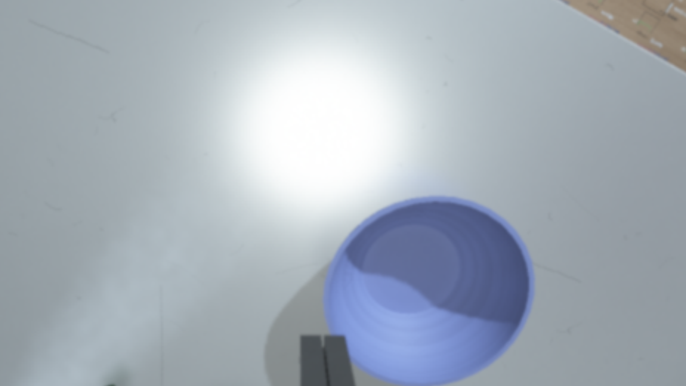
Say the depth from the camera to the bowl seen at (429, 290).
about 26.3 cm
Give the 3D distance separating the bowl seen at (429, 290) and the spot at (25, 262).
about 26.1 cm
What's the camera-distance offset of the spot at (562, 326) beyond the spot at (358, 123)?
about 5.3 cm
